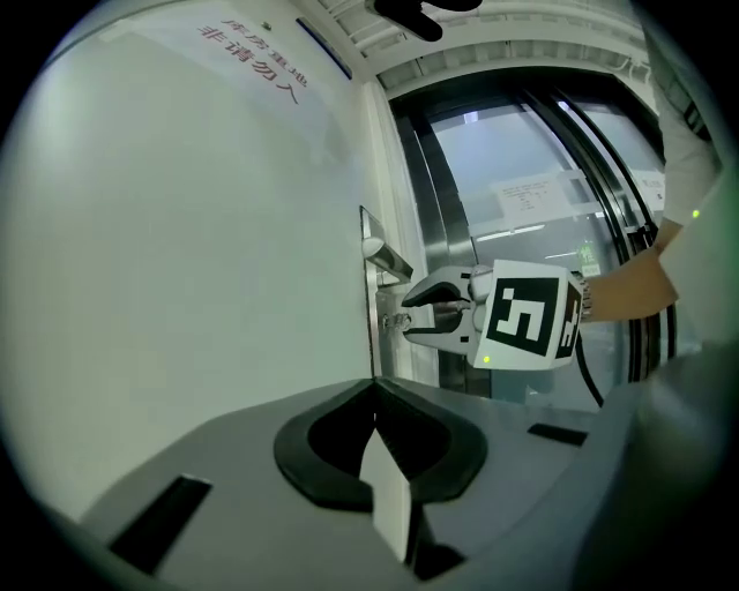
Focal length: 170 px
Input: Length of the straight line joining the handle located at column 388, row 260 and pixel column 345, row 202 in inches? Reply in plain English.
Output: Between the handle located at column 388, row 260 and pixel column 345, row 202, the distance is 5 in.
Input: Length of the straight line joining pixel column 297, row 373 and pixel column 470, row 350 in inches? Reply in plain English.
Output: Between pixel column 297, row 373 and pixel column 470, row 350, the distance is 7 in.
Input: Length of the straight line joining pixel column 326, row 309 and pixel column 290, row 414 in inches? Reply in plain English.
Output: Between pixel column 326, row 309 and pixel column 290, row 414, the distance is 5 in.
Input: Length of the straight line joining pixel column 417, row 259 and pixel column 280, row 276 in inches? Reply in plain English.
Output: Between pixel column 417, row 259 and pixel column 280, row 276, the distance is 12 in.
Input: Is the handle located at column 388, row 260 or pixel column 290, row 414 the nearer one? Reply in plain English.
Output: Of the two, the handle located at column 388, row 260 and pixel column 290, row 414, the one nearest the camera is pixel column 290, row 414.
